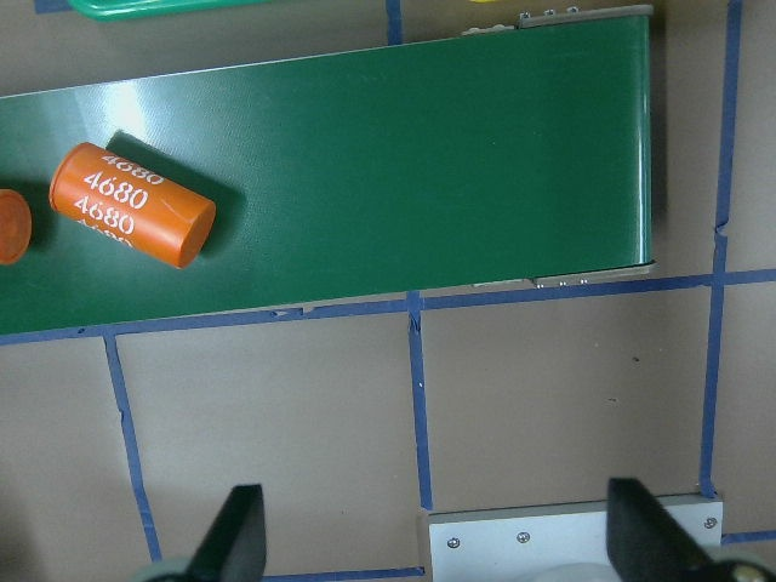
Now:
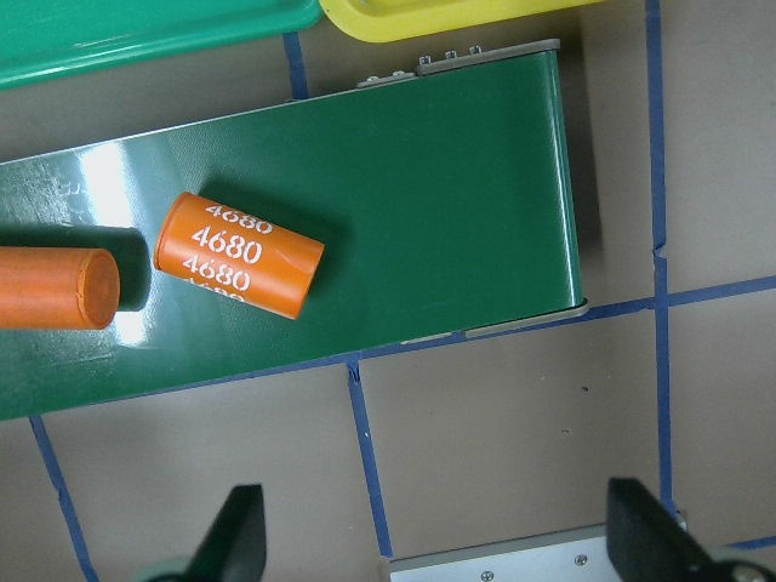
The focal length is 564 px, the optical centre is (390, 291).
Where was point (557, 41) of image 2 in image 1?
[650, 7]
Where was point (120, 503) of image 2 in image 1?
[179, 430]
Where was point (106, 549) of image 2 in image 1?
[159, 475]
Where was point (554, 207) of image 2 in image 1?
[633, 166]
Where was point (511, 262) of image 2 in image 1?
[586, 215]
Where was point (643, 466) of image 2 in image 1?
[685, 443]
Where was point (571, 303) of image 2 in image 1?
[639, 261]
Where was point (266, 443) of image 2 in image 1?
[323, 384]
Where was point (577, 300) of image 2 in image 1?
[645, 258]
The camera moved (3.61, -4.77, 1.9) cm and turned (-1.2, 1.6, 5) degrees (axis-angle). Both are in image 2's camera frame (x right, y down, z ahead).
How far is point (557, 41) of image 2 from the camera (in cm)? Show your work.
Same point in image 1: (650, 7)
Lens distortion: small
Without the rotation = (650, 7) rotated by (1.2, -1.6, -5) degrees = (608, -25)
Shift in y = -25 - 41 = -66 px
Pixels from centre = -25 - 291 = -316 px
Depth = (focal length * move down - pixels from centre * move ahead) / shift = (564 * (-4.77) - (-316) * 1.9) / (-66) = (-2690.28 - (-600.4)) / (-66) = -2089.88 / (-66) = 31.7 cm
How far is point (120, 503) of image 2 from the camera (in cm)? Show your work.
Same point in image 1: (179, 430)
Lens distortion: small
Without the rotation = (179, 430) rotated by (1.2, -1.6, -5) degrees = (175, 438)
Shift in y = 438 - 503 = -65 px
Pixels from centre = 438 - 291 = 147 px
Depth = (focal length * move down - pixels from centre * move ahead) / shift = (564 * (-4.77) - 147 * 1.9) / (-65) = (-2690.28 - 279.3) / (-65) = -2969.58 / (-65) = 45.7 cm
